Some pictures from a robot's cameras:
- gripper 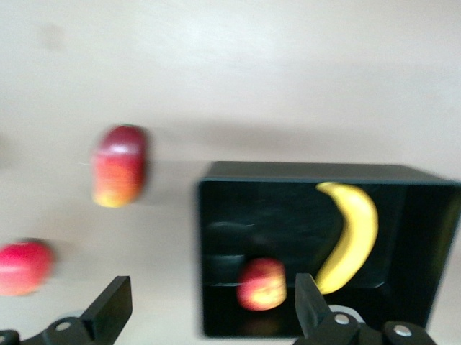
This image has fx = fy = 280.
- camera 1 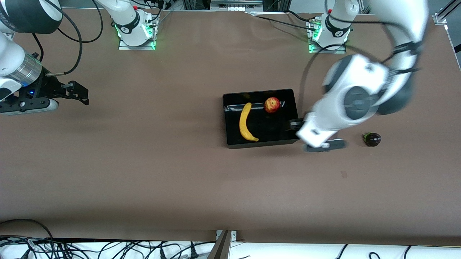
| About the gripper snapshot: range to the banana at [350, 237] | 0.399 meters |
